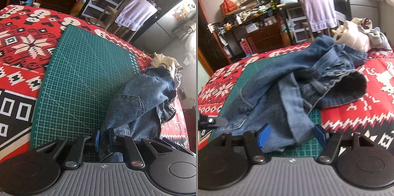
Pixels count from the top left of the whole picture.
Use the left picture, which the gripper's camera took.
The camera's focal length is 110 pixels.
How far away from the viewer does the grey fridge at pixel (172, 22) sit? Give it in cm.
116.8 cm
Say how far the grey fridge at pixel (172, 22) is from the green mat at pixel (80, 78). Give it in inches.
74.7 in
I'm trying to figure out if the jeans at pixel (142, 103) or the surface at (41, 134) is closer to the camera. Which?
the surface at (41, 134)
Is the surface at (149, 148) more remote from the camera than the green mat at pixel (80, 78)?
no
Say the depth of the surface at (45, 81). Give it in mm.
193 mm
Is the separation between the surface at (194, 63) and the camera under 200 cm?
yes
